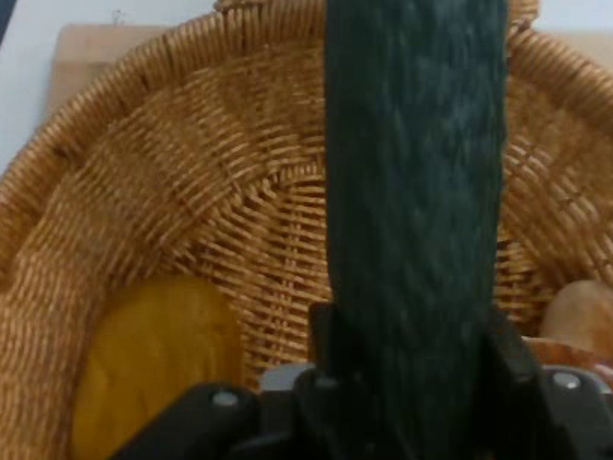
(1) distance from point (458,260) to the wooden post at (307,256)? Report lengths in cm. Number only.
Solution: Not in frame
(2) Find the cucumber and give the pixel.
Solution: (416,131)
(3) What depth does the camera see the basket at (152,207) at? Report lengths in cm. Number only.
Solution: 36.0
